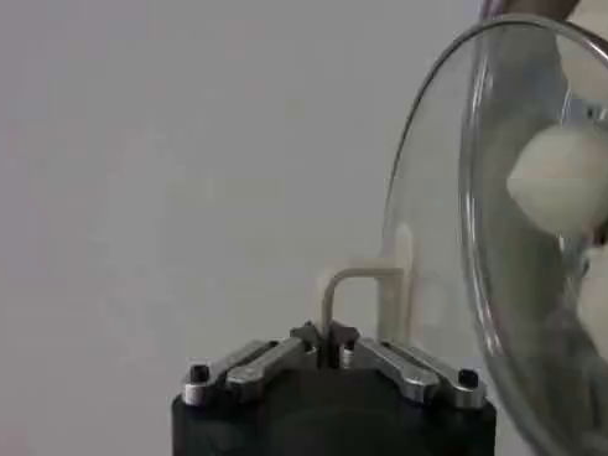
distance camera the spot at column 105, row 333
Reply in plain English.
Close to 0.529 meters.
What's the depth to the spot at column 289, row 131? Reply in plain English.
It's about 0.504 meters away.
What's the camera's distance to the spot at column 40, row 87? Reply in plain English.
About 0.506 meters from the camera.
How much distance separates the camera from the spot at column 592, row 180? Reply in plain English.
That's 0.190 meters.
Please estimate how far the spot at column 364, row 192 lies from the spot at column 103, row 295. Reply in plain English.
Estimated: 0.360 meters.
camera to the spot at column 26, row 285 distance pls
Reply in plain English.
Estimated at 0.525 meters.
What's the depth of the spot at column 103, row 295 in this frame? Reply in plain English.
0.526 meters.
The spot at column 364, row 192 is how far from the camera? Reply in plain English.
Somewhere near 0.504 meters.
